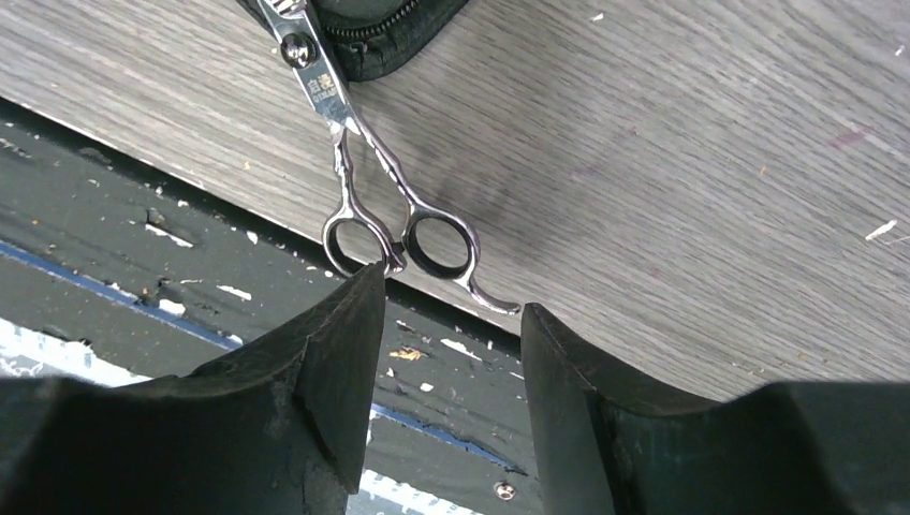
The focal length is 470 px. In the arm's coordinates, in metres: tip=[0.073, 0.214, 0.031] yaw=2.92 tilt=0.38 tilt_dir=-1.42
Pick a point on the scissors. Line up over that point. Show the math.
Scissors: pixel (305, 50)
Where the gripper would land: (456, 281)
Gap right in the image ~ -0.040 m
Gap up in the image ~ 0.076 m
Image right, in the arm's axes = (cos(yaw), sin(yaw)) = (cos(2.92), sin(2.92)) = (-0.976, 0.220)
Image up, in the arm's axes = (-sin(yaw), cos(yaw)) = (-0.220, -0.976)
Move = gap right * image right + gap up * image up = -0.040 * (-0.976, 0.220) + 0.076 * (-0.220, -0.976) = (0.022, -0.083) m
Target = tip + move = (0.073, 0.214) + (0.022, -0.083) = (0.095, 0.131) m
Length of the move = sqrt(0.022**2 + (-0.083)**2) = 0.086 m
Lined up before the move (within 0.02 m)? 0.086 >= 0.02, so no
